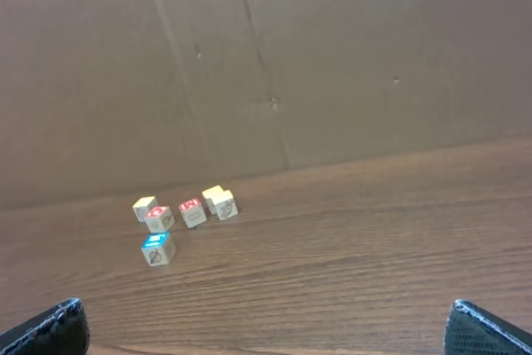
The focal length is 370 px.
How far sideways must you move the gripper to be aligned with the blue-faced cube at column 159, row 249? Use a full sentence. Answer: The left/right displacement of the blue-faced cube at column 159, row 249 relative to the tool tip is 13.6 centimeters to the left.
What's the forward offset of the blue-faced cube at column 159, row 249 from the fingertips along the tool axis? Use a full sentence. Answer: The gripper's remaining advance to be level with the blue-faced cube at column 159, row 249 is 32.4 centimeters.
